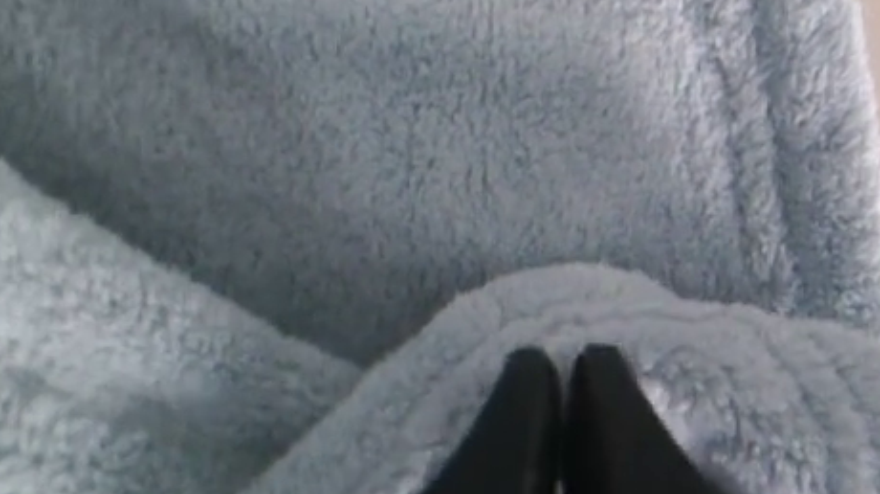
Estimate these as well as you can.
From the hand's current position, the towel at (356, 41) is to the left.
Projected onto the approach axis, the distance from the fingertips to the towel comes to 4.3 centimetres.
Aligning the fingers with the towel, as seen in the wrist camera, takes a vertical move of 3.9 centimetres up.
